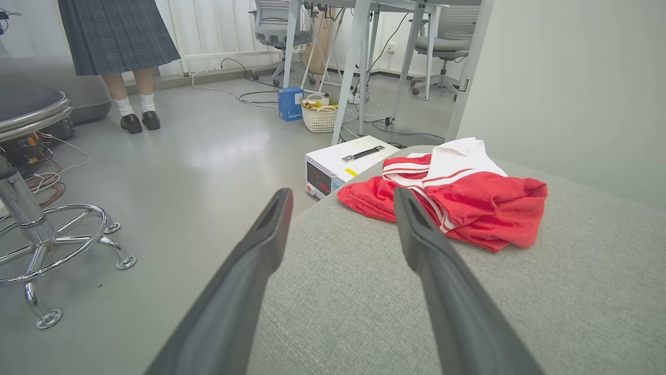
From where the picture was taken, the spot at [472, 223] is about 0.280 metres away.
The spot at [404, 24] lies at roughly 2.675 metres from the camera.
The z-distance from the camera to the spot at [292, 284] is 0.270 metres.
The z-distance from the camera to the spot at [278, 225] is 0.084 metres.
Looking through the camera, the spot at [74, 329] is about 0.554 metres away.
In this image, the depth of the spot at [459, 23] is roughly 2.230 metres.
